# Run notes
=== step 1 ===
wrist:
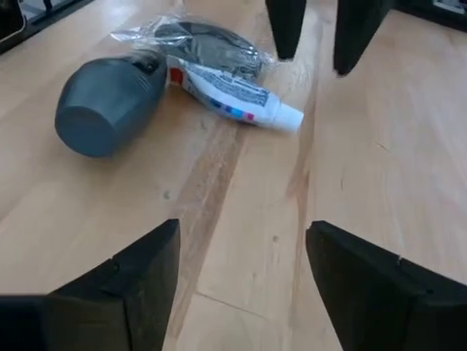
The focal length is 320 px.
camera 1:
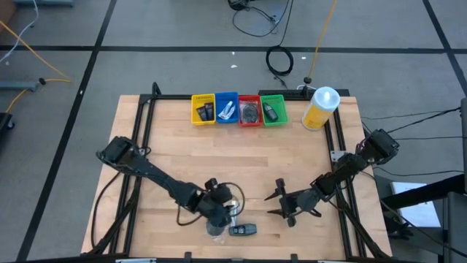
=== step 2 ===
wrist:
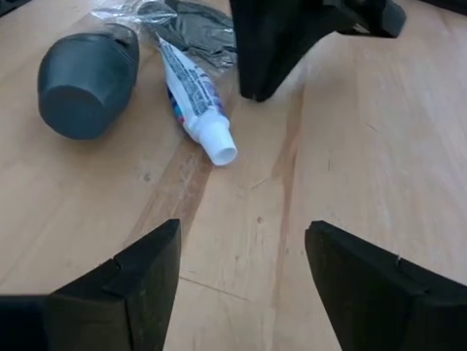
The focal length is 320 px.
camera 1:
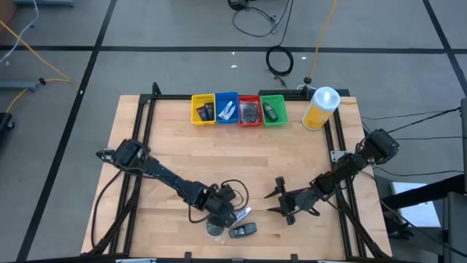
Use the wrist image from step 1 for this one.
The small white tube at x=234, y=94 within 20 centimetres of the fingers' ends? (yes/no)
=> yes
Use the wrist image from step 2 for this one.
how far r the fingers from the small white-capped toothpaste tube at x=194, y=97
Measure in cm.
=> 10.0 centimetres.
